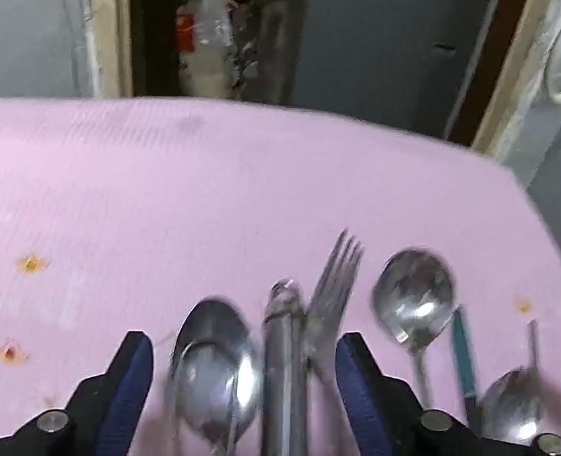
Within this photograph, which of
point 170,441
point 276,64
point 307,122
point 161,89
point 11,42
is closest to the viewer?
point 170,441

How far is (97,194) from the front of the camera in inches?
8.07

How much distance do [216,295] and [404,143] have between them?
0.19 metres

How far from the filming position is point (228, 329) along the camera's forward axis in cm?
15.4

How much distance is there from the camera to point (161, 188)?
215mm

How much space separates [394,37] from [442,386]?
0.94 m

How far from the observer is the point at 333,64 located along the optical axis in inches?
37.37

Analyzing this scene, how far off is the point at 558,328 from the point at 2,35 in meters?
0.73

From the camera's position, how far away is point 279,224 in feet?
0.71

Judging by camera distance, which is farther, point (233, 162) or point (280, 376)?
point (233, 162)

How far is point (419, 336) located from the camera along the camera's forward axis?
0.593 ft

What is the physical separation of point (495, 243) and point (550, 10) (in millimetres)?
563

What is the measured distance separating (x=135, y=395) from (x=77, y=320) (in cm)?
7.7

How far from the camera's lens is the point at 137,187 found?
212 millimetres

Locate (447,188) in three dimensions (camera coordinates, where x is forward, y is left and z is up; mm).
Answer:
(268, -115, 27)

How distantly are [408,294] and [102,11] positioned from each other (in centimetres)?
55.8

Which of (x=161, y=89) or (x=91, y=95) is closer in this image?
(x=91, y=95)

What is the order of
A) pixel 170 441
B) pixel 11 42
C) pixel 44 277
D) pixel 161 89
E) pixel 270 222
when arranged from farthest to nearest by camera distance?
1. pixel 161 89
2. pixel 11 42
3. pixel 270 222
4. pixel 44 277
5. pixel 170 441

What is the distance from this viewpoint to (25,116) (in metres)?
0.24

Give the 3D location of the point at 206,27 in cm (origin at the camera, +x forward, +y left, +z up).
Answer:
(132.4, 24.9, 70.9)

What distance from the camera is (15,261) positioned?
16.8 centimetres

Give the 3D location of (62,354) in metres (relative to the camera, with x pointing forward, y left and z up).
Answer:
(0.145, 0.087, -0.051)

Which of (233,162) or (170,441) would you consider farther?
(233,162)
